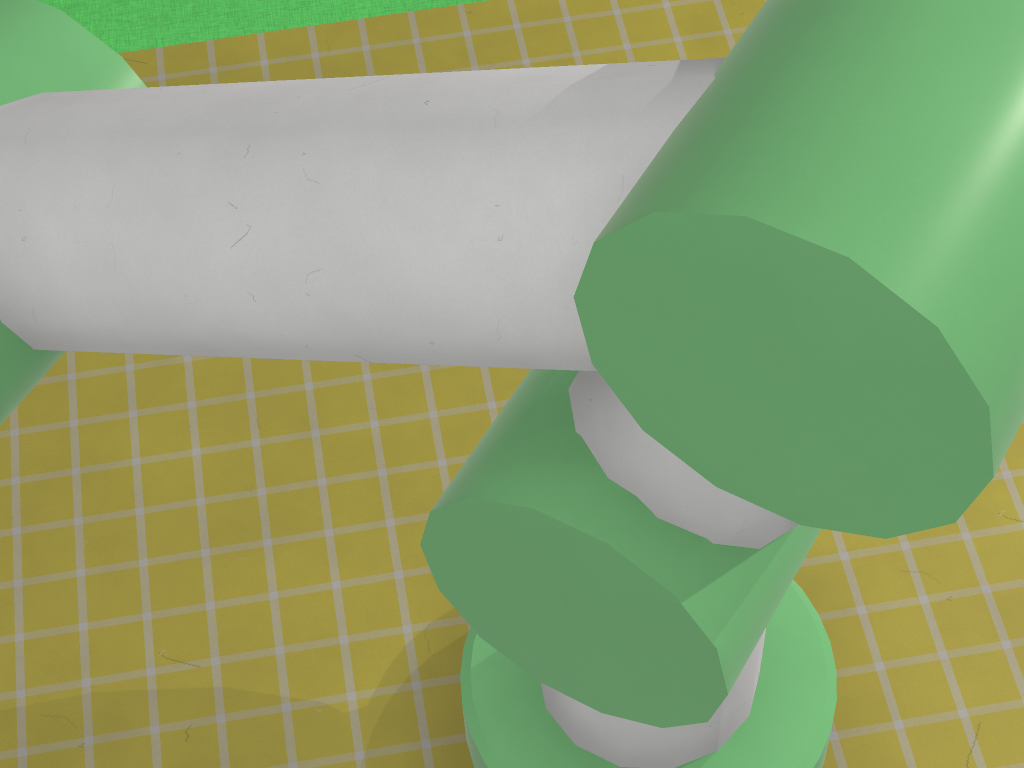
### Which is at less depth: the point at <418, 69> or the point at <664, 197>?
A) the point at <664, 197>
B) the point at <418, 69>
A

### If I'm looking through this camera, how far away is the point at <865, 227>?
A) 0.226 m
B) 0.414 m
B

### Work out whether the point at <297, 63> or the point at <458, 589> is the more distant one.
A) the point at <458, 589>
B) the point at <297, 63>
B

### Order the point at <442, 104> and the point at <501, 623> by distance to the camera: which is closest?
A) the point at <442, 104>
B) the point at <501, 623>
A

